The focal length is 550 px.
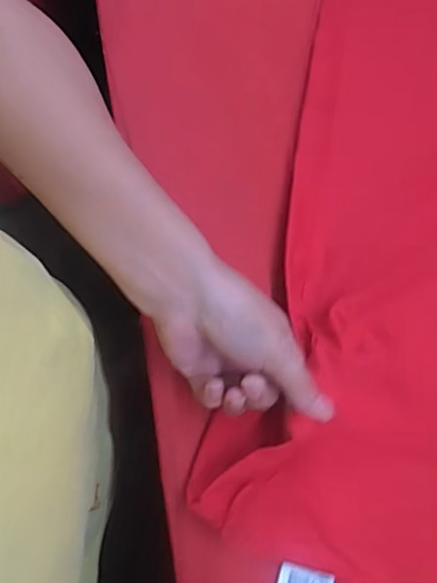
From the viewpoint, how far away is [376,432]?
1.261ft

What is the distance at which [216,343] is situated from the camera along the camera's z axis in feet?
1.066

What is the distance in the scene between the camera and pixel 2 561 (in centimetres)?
23.0

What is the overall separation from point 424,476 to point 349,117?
0.266 metres

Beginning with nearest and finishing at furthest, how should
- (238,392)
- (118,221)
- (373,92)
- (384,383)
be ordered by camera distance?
(118,221) < (238,392) < (384,383) < (373,92)

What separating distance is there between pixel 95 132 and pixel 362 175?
21.8 cm

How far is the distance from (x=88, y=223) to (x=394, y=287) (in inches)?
8.83

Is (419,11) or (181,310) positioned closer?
(181,310)

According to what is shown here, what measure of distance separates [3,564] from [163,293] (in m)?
0.148

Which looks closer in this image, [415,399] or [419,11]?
[415,399]

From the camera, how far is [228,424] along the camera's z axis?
0.375m

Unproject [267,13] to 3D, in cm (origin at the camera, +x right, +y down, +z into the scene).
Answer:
(4.4, -25.1, 47.1)

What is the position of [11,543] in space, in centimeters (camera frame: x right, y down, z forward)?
(-8.6, 10.2, 23.6)

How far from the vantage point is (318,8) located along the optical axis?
452mm

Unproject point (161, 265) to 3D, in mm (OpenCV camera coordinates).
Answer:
(-33, -16, 311)

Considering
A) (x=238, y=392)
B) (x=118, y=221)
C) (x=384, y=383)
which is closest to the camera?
(x=118, y=221)

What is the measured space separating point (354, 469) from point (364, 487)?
0.042 ft

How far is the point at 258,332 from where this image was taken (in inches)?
12.56

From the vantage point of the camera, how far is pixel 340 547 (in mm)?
370

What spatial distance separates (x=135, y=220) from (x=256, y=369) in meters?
0.113

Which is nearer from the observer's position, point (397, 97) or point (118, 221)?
point (118, 221)

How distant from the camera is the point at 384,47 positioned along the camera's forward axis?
440mm

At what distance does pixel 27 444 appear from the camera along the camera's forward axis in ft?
0.810
